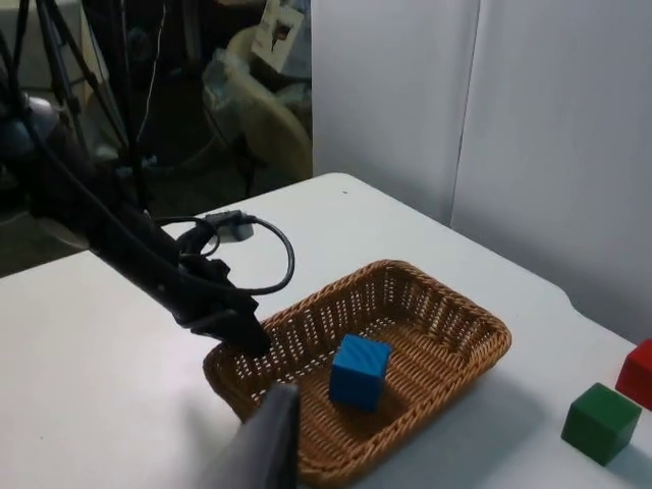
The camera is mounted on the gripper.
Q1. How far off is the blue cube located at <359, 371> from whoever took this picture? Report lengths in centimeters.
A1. About 61.9 cm

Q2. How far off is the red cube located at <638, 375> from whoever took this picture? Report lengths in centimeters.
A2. About 67.3 cm

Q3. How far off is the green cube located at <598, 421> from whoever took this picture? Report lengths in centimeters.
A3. About 59.5 cm

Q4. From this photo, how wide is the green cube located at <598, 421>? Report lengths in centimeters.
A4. About 6.8 cm

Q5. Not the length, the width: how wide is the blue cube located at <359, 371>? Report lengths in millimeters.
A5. About 53 mm

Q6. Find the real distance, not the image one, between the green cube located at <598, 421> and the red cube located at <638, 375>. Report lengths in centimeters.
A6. About 11.3 cm

